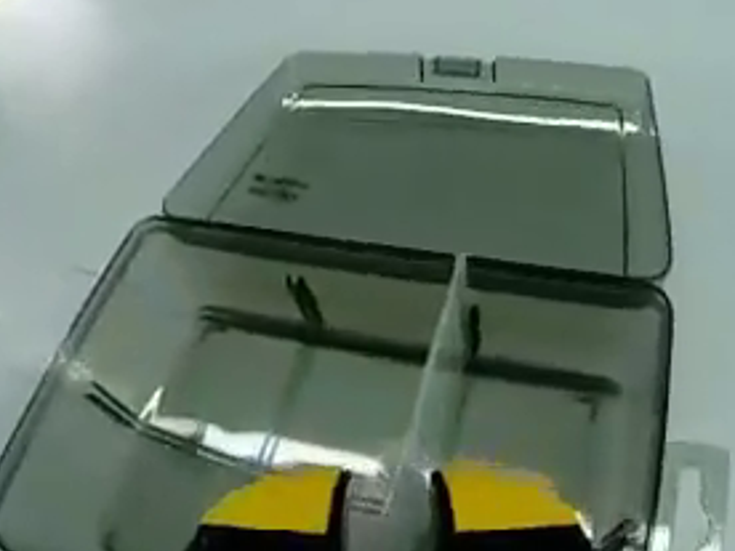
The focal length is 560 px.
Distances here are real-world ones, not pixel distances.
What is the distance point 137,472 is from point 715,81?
31.1cm

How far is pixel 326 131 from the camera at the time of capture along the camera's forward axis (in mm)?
220

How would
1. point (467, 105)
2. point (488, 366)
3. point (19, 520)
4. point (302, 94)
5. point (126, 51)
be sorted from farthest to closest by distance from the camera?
1. point (126, 51)
2. point (302, 94)
3. point (467, 105)
4. point (488, 366)
5. point (19, 520)

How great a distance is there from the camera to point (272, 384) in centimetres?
18.5

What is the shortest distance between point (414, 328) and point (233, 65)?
22.6cm

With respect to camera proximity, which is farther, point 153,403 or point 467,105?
point 467,105

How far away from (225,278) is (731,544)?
7.25 inches

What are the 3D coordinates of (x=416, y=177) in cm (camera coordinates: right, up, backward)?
(1.7, 3.5, -19.4)

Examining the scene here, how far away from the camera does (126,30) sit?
392 millimetres

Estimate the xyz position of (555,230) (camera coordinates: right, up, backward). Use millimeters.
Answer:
(58, 13, -165)

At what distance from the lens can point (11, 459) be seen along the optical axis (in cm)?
13.3

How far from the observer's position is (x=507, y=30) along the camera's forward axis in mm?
289

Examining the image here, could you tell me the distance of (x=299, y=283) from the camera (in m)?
0.179

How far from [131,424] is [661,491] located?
0.164 m

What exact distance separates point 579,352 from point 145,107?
278mm

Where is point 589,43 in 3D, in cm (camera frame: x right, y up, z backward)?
(12.2, 12.4, -26.8)

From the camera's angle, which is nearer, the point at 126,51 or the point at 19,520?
the point at 19,520

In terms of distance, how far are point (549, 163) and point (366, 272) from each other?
7.7 cm

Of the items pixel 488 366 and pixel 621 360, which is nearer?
pixel 621 360

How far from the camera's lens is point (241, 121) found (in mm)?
227

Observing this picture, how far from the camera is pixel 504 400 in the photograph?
0.166 metres

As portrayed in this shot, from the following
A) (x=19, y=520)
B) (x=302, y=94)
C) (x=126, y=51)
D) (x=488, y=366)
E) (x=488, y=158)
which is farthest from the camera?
(x=126, y=51)

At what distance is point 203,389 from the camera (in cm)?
18.8
